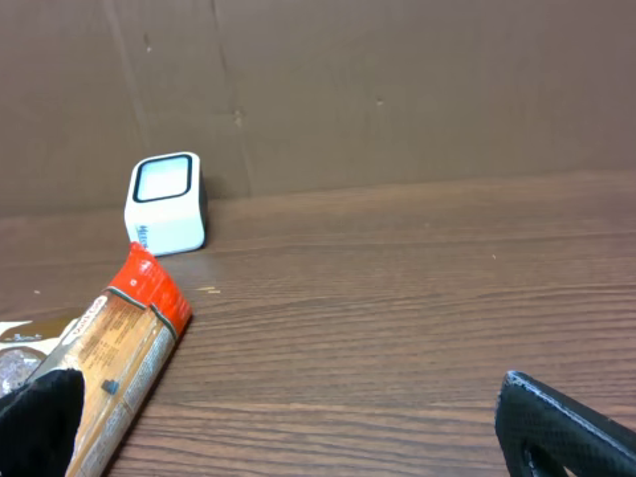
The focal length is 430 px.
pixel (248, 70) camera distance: 21.8 in.
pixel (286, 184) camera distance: 24.7 in.
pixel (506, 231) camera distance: 18.4 in.
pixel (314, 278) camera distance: 17.0 in.
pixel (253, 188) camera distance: 25.0 in.
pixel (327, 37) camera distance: 20.8 in.
